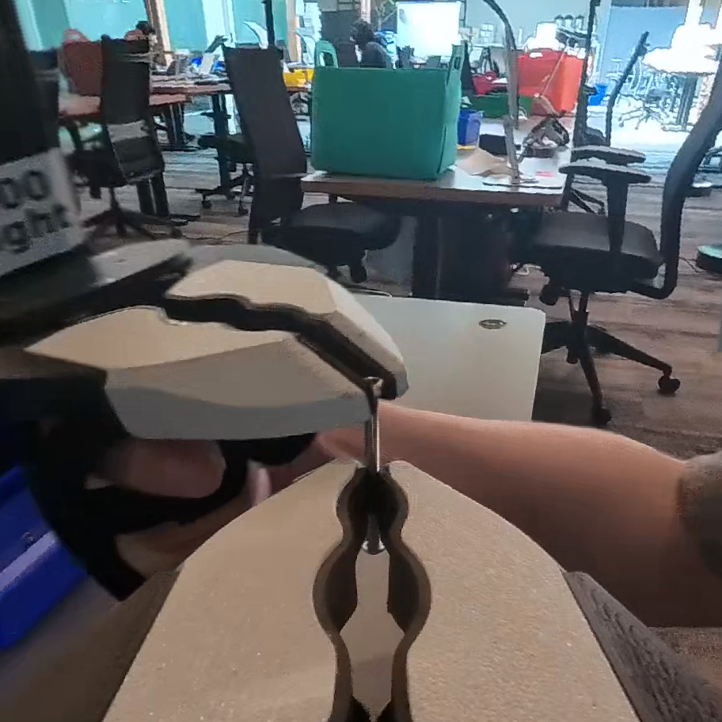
What's the range from the camera to the spot at pixel (550, 414) in meters?

roughly 2.164 meters

which of the spot at pixel (43, 273) and the spot at pixel (362, 281) does the camera see from farther away

the spot at pixel (362, 281)

The spot at pixel (550, 414) and the spot at pixel (362, 281): distance in meters?

roughly 0.972 meters

